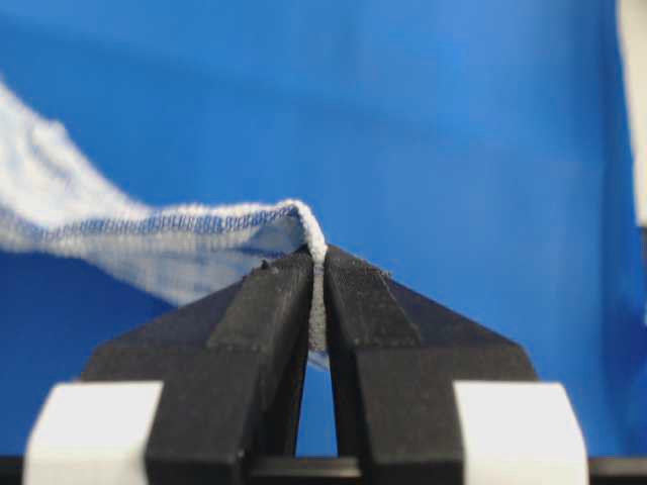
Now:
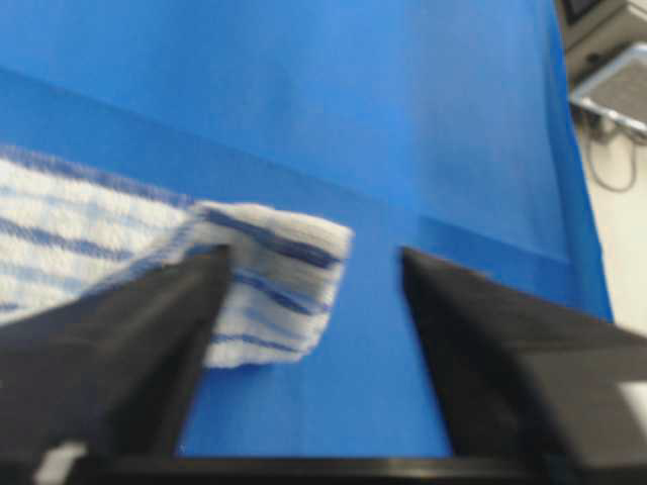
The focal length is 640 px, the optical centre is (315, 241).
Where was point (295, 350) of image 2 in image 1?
moved
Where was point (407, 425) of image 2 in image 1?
hidden
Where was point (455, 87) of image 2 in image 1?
[496, 28]
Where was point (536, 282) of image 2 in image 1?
[564, 203]
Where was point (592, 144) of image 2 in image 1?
out of view
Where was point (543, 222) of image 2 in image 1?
[576, 148]
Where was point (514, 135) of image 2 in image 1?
[553, 67]
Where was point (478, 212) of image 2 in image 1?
[512, 145]
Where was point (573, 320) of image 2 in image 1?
on the gripper
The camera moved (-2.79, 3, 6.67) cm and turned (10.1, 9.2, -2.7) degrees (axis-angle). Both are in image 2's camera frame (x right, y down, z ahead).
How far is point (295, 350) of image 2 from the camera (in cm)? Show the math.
Same point in image 1: it moved, so can't triangulate
Estimated depth ≈ 20.9 cm
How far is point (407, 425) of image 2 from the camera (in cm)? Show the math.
Same point in image 1: hidden, so can't triangulate
Estimated depth ≈ 24.8 cm
